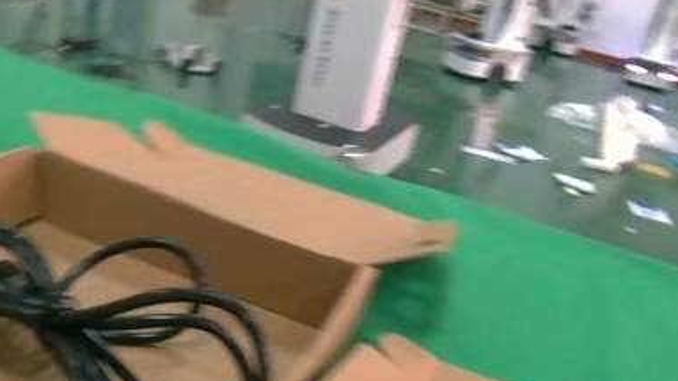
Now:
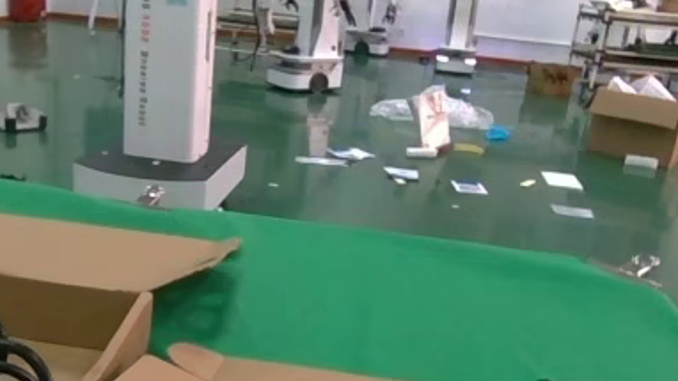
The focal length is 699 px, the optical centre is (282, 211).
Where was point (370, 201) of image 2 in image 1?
[531, 206]
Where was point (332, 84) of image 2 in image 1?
[511, 77]
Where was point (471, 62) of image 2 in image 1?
[669, 78]
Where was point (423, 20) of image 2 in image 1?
[621, 24]
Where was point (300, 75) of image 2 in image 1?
[479, 62]
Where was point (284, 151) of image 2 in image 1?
[446, 138]
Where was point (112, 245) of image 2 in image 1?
[314, 202]
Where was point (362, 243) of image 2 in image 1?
[591, 256]
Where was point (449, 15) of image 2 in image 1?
[653, 22]
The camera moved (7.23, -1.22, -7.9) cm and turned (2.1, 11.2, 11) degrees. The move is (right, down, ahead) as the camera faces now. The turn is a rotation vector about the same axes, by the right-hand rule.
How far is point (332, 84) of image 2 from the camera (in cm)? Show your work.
In image 1: (511, 77)
Lens distortion: small
Corrected for the turn = (511, 77) rotated by (-2.1, -11.2, -11) degrees = (341, 82)
Disparity in x = 341 − 332 = 9 px, too small to triangulate
Estimated depth ≈ 568.8 cm
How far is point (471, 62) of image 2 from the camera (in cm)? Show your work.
In image 1: (669, 78)
Lens distortion: small
Corrected for the turn = (669, 78) rotated by (-2.1, -11.2, -11) degrees = (478, 61)
Disparity in x = 478 − 471 = 7 px, too small to triangulate
Estimated depth ≈ 664.3 cm
